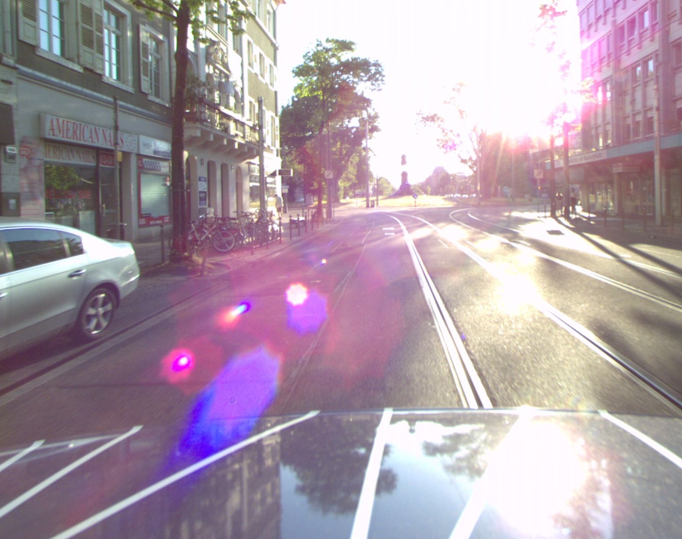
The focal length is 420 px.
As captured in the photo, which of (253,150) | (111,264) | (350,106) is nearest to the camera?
(111,264)

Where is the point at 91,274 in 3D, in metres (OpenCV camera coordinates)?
(-2.83, 0.01, 5.29)

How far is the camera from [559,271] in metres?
7.73

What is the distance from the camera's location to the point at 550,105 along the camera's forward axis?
23.3 metres

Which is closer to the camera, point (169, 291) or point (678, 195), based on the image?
point (169, 291)

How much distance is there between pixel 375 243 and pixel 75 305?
412 inches

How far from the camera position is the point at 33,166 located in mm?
10732

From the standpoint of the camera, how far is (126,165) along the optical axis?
14.2m

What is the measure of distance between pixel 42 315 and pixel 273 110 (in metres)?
28.1

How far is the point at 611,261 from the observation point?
8384 mm

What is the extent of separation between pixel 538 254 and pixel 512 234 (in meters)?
4.76

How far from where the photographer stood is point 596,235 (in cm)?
1297

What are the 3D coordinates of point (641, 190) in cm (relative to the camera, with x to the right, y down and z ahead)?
(1776, -453, 2227)

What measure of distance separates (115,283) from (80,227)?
10892 mm

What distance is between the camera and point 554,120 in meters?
24.2

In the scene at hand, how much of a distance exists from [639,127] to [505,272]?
22.7 metres

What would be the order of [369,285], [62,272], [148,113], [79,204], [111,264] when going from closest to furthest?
[62,272] < [111,264] < [369,285] < [79,204] < [148,113]

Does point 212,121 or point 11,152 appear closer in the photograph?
point 11,152

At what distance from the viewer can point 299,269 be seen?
34.3 ft

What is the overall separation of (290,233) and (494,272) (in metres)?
12.8

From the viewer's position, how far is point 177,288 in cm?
865

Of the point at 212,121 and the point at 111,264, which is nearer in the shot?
the point at 111,264

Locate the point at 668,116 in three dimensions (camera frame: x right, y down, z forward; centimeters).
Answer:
(1651, -751, 1825)
